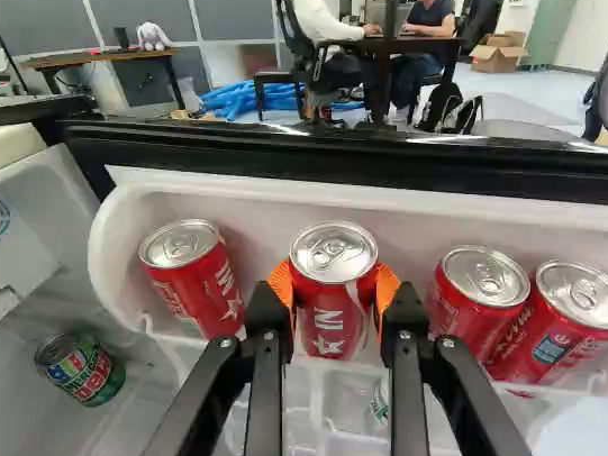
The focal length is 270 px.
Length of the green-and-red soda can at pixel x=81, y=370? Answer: I'd put the green-and-red soda can at pixel x=81, y=370 at 0.122m.
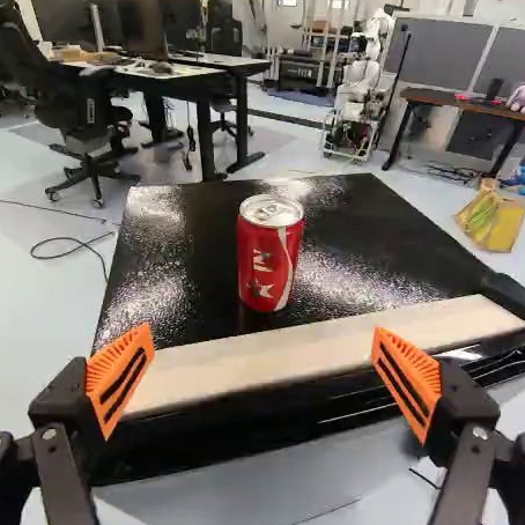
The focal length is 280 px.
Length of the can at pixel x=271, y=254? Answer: I'd put the can at pixel x=271, y=254 at 0.115m.
